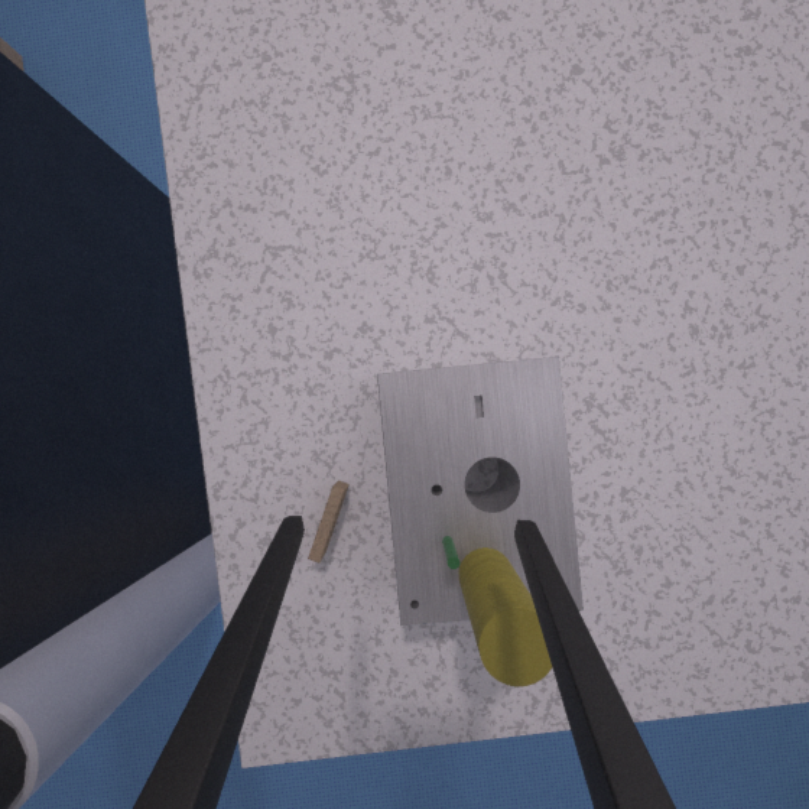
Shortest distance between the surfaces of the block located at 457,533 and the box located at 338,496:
3cm
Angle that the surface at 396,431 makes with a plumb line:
90 deg
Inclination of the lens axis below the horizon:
89 deg
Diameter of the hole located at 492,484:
3cm
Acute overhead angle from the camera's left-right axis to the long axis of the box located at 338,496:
71 deg
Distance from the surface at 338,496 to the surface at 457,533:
8cm
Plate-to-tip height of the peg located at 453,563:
3cm
